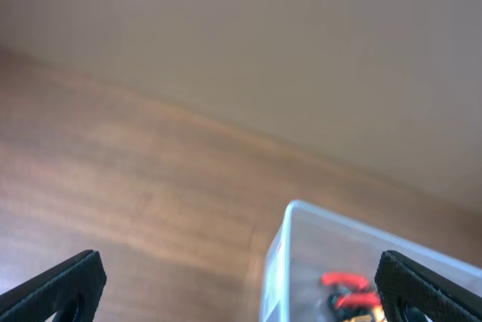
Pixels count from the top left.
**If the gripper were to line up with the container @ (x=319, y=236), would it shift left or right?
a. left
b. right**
b.

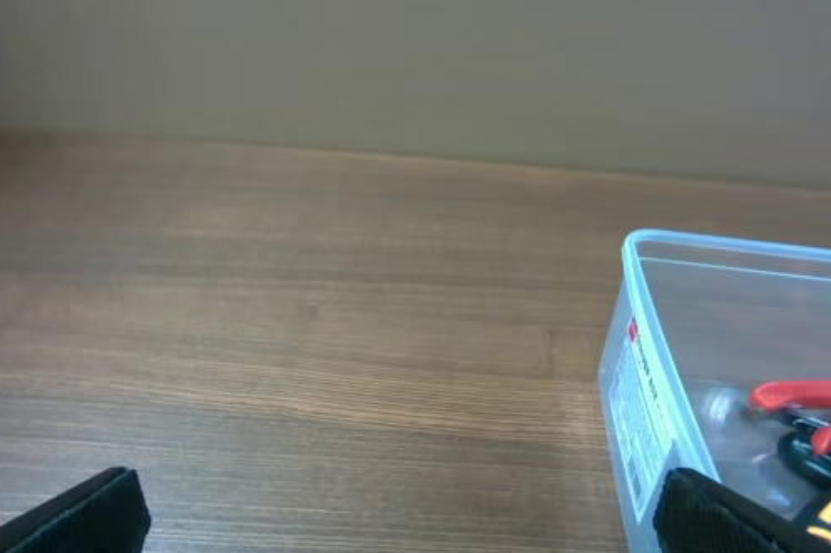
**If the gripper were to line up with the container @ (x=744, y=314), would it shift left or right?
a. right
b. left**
a.

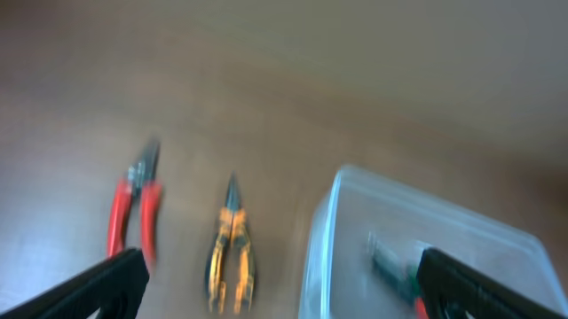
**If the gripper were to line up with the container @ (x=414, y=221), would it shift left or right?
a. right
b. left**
a.

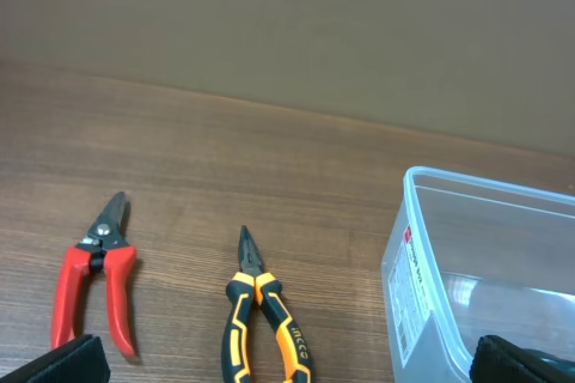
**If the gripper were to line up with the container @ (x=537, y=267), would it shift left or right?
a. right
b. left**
a.

